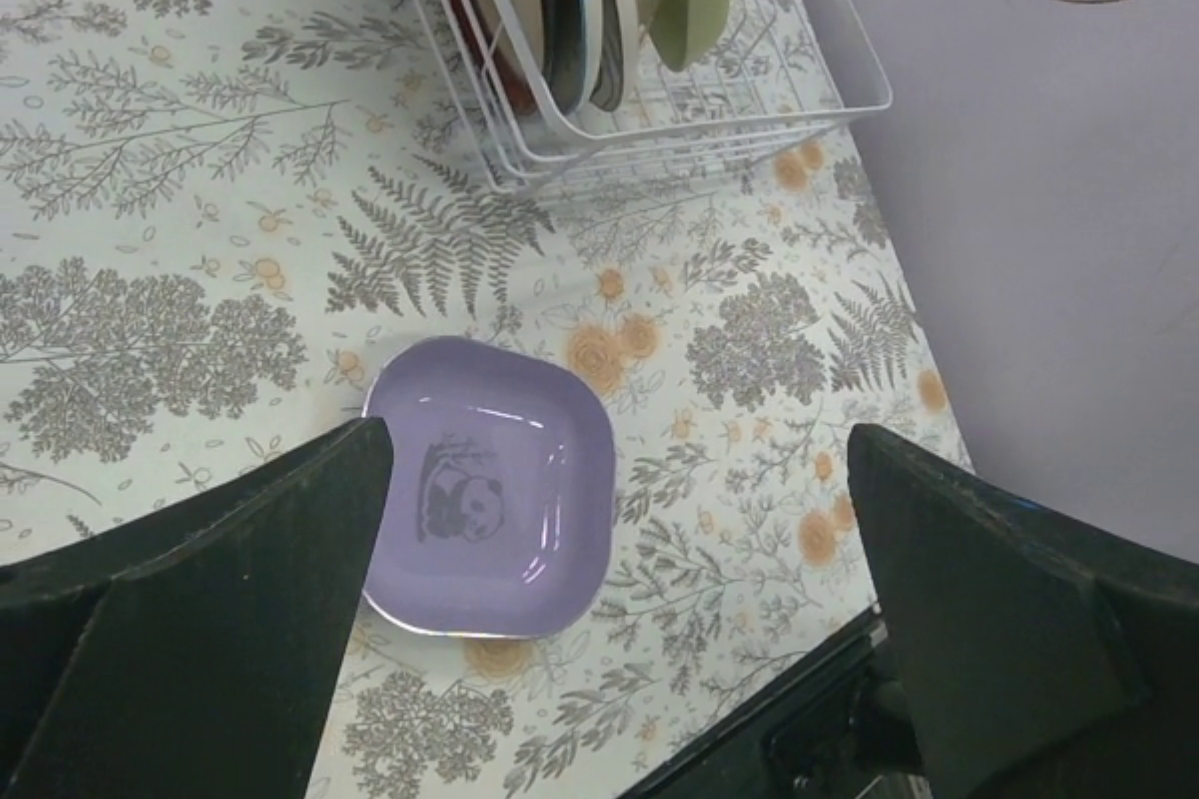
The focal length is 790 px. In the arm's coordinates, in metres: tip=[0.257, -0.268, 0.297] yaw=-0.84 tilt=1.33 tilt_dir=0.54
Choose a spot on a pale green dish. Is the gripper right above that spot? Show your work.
Pale green dish: pixel (690, 20)
Going straight down, the gripper lands at: (250, 565)
Gap right in the image: about 0.138 m
Gap up in the image: about 0.281 m
Image right, in the arm's axes = (cos(yaw), sin(yaw)) = (cos(-0.84), sin(-0.84)) = (0.667, -0.745)
Image up, in the arm's axes = (-sin(yaw), cos(yaw)) = (0.745, 0.667)
Move = gap right * image right + gap up * image up = 0.138 * (0.667, -0.745) + 0.281 * (0.745, 0.667) = (0.301, 0.085) m
Target = tip + move = (0.257, -0.268) + (0.301, 0.085) = (0.558, -0.183) m
Length of the move = sqrt(0.301^2 + 0.085^2) = 0.313 m
Lined up (within 0.02 m)? 0.313 >= 0.02, so no
